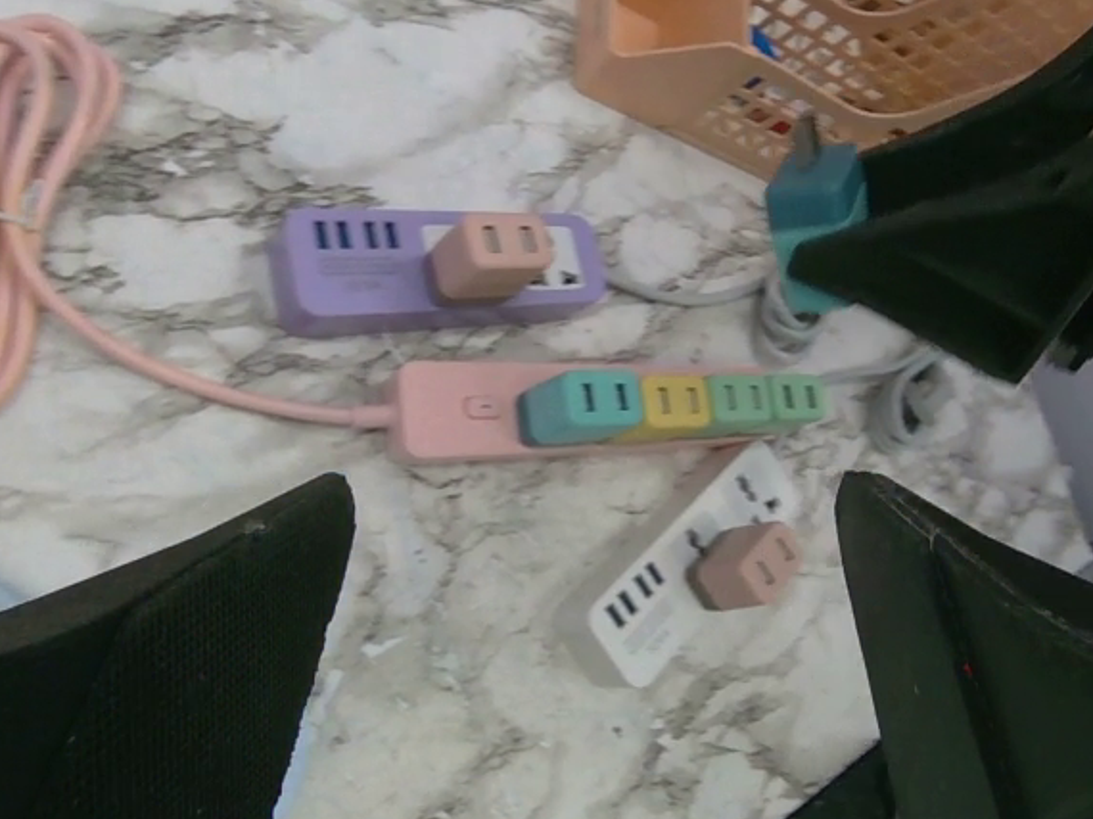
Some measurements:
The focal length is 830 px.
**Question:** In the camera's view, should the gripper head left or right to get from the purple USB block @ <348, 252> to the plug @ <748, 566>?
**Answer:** right

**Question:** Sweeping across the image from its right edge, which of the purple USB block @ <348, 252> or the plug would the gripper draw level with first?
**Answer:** the plug

